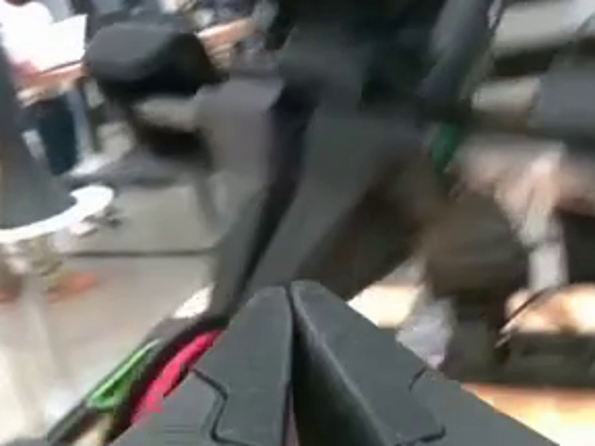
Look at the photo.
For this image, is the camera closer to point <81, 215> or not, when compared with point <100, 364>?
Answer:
yep
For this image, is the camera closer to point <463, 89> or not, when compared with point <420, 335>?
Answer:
yep
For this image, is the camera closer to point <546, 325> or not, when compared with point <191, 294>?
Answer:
yep
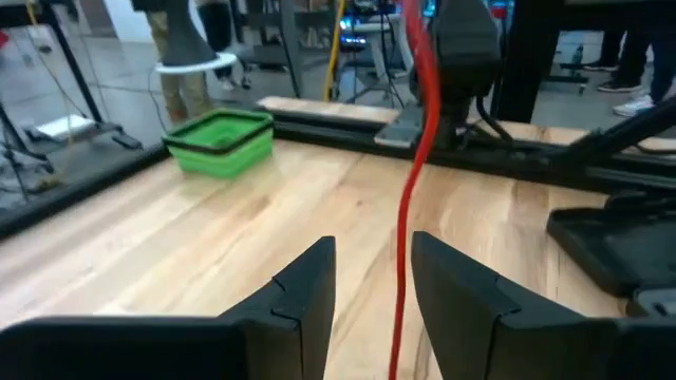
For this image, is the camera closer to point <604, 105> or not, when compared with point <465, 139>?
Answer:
nope
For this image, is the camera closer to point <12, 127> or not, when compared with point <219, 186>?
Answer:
nope
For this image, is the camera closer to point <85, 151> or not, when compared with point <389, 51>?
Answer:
nope
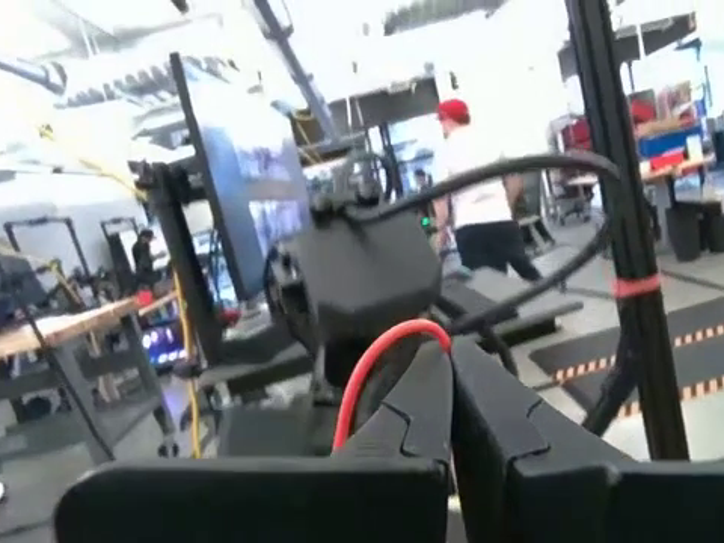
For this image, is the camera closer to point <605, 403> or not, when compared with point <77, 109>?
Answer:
yep
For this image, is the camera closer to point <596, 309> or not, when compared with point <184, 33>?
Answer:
yep
